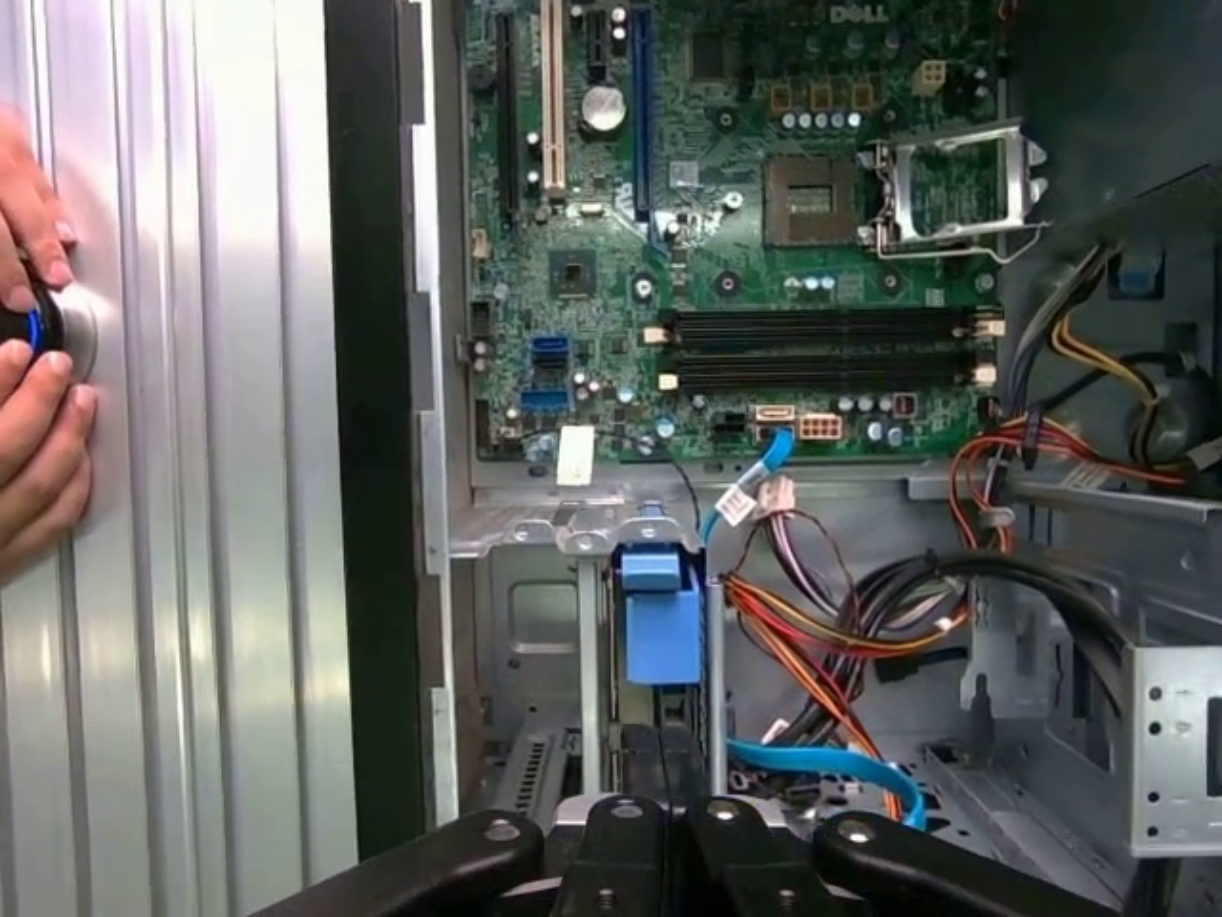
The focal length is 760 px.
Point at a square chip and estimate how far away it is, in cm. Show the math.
Location: (808, 191)
Opposite edges: (766, 201), (854, 201)
Size in the image = 854 - 766 = 88 px
Actual size ~ 4.1 cm
Depth = focal length * actual size / size in the image = 760 * 4.1 / 88 = 35.4 cm
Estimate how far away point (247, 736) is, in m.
0.383
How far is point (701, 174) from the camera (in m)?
0.349
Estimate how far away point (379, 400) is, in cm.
19.8
